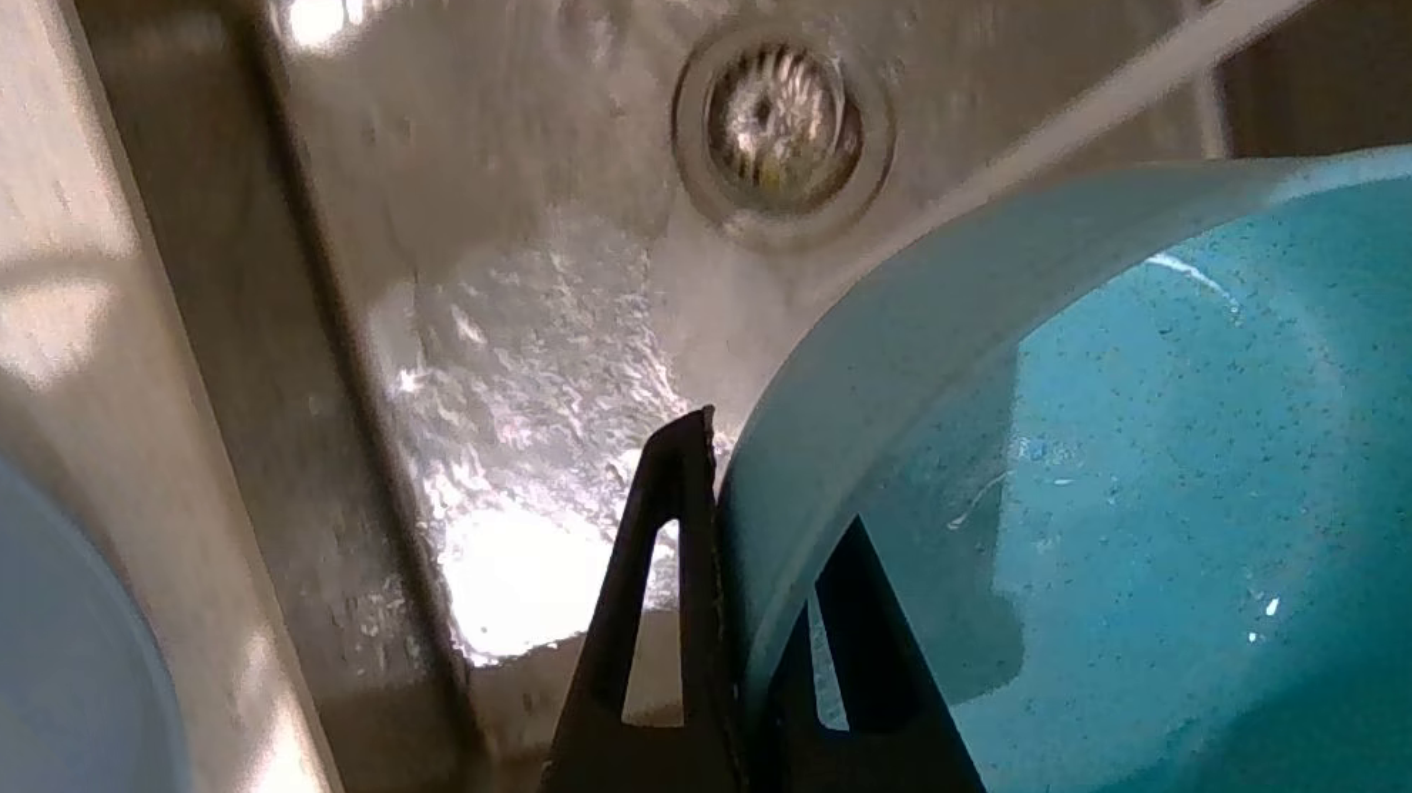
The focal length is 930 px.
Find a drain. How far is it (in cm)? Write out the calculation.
Position in the image: (780, 101)
Edge pixels: (680, 84), (874, 192)
Size in the image = √((874 - 680)² + (192 - 84)²) = 222 px
Actual size ≈ 11.3 cm
Depth = focal length · actual size / size in the image = 930 · 11.3 / 222 = 47.3 cm
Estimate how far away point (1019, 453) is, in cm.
13.7
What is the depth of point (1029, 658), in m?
0.146
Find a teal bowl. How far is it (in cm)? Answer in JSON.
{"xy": [1160, 407], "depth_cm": 13.5}
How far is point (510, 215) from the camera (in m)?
0.450
